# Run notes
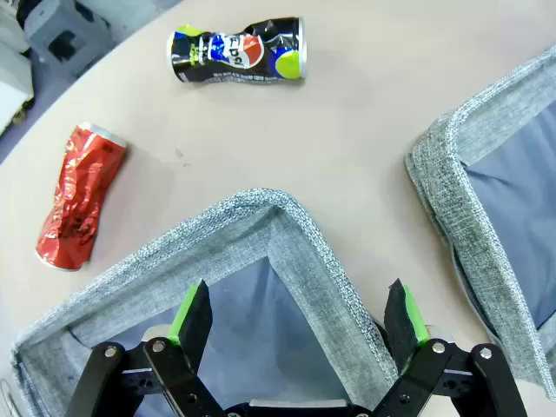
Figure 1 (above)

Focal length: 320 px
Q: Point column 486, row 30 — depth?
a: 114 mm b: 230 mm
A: b
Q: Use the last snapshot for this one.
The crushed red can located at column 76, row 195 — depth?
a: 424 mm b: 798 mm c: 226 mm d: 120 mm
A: c
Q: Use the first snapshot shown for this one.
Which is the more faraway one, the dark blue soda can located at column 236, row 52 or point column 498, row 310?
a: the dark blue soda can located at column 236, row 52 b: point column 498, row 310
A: a
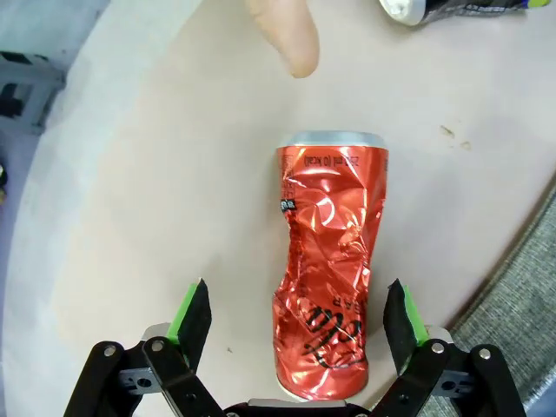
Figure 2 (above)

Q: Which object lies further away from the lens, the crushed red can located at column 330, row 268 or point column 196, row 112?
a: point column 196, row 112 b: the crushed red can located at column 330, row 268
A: a
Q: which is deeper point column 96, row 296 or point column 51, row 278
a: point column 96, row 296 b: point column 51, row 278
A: b
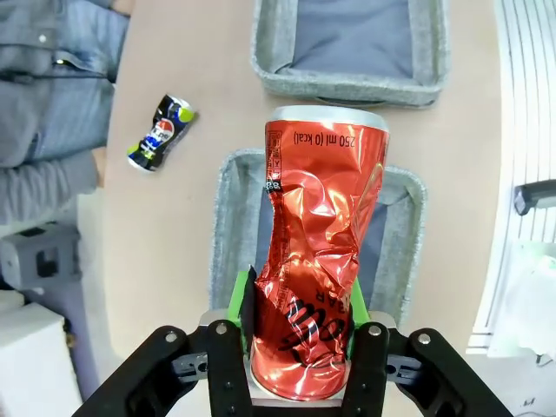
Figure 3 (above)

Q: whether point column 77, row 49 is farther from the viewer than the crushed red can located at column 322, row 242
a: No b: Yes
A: b
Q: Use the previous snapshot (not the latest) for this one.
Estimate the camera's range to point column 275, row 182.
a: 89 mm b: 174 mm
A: b
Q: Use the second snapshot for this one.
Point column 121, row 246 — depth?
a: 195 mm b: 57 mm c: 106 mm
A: a
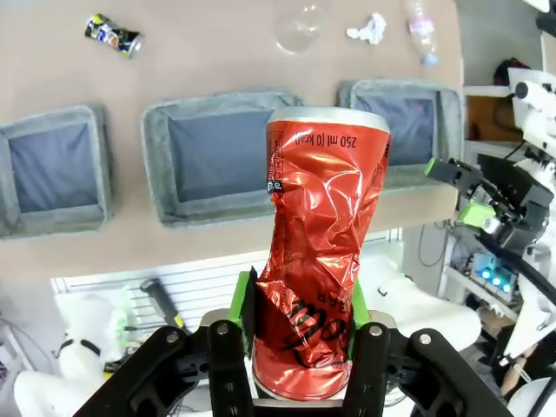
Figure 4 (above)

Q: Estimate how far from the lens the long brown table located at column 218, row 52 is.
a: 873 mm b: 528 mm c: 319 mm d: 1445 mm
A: b
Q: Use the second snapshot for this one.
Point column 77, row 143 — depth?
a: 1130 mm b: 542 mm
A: a
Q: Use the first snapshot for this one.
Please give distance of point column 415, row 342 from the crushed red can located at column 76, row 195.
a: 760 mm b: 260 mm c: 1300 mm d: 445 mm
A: b
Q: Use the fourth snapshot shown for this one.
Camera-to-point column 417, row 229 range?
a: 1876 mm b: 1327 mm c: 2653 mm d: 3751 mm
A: a
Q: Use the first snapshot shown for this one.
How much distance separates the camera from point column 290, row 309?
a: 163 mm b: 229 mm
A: b
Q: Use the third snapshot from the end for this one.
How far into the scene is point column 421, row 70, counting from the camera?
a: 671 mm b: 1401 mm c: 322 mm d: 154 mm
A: d
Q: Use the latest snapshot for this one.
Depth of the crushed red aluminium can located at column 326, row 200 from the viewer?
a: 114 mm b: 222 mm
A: a
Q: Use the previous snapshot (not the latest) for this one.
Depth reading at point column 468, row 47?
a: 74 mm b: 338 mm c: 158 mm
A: b
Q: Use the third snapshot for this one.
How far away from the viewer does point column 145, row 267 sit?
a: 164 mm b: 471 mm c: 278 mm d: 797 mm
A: b
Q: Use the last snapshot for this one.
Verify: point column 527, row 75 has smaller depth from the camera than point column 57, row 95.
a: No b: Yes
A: a
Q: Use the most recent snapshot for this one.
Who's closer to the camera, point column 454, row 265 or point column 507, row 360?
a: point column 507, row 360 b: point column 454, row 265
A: a
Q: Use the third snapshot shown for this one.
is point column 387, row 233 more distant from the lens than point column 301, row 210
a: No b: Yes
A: b
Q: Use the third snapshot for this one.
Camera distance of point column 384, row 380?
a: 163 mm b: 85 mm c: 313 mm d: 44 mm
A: b
